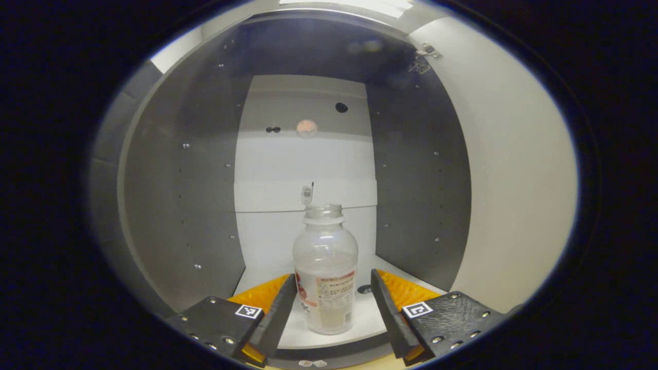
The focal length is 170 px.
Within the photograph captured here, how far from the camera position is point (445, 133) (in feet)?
0.66

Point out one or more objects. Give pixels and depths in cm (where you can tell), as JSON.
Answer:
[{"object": "dark disc", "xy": [364, 289], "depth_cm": 26.1}, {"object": "grey cabinet", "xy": [180, 206]}, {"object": "clear capless bottle", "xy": [325, 272]}, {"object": "cabinet door", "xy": [509, 180]}]

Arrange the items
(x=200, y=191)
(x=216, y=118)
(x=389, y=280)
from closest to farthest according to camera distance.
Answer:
(x=389, y=280), (x=200, y=191), (x=216, y=118)

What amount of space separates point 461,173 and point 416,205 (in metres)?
0.12

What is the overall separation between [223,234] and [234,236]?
0.07m

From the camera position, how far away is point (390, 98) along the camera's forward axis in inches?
12.98

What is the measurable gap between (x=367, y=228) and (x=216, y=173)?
1.272 ft

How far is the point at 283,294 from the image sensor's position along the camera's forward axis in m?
0.10

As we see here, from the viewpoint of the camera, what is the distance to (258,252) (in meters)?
0.34

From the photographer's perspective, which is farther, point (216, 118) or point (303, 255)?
point (216, 118)

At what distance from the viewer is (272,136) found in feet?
1.23

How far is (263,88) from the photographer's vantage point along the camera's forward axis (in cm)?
37.0

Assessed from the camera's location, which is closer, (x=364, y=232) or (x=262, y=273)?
(x=262, y=273)

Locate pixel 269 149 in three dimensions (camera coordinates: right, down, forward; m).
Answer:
(-0.143, -0.101, 0.369)

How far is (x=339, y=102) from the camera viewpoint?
0.43 metres

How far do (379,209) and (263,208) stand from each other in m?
0.29

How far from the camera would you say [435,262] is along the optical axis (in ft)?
0.71

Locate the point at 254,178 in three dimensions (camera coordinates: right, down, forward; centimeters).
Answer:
(-17.1, -2.2, 35.4)
